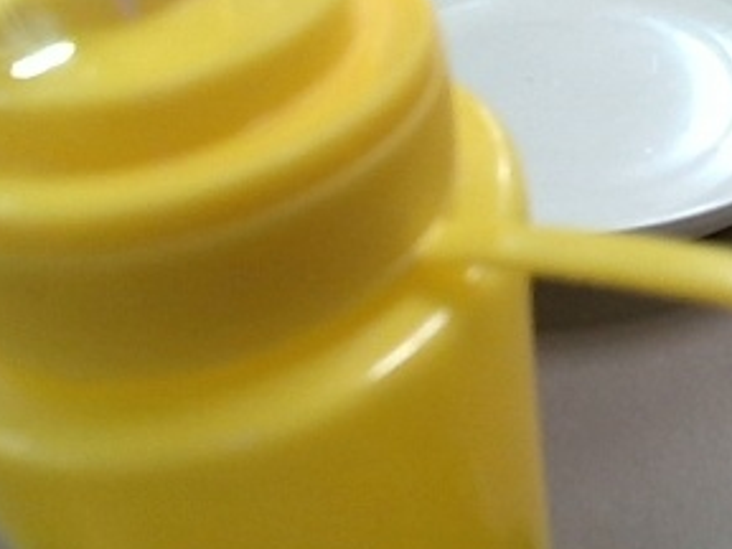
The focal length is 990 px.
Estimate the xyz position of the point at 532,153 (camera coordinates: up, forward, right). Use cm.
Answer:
(3.5, 28.1, 4.8)

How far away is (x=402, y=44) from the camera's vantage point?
0.063m

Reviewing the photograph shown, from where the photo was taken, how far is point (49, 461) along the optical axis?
6.4 cm

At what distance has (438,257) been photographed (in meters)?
0.064

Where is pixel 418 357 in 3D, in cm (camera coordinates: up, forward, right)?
(-0.5, 6.4, 0.3)

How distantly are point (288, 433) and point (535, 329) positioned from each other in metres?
0.184

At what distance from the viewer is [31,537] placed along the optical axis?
74mm

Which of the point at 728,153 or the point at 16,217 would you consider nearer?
the point at 16,217

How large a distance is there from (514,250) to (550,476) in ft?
0.485

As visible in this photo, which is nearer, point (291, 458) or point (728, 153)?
point (291, 458)

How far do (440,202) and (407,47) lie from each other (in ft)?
0.033

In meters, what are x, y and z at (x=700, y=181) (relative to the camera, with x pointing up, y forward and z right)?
(0.025, 0.256, 0.090)

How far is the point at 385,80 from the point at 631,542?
0.521 feet

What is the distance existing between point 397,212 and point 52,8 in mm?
25

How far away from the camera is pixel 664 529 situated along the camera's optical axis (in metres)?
0.195

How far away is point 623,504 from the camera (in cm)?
20.1

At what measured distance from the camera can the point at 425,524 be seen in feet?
0.237

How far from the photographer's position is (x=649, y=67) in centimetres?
30.6

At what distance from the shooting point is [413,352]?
0.209ft
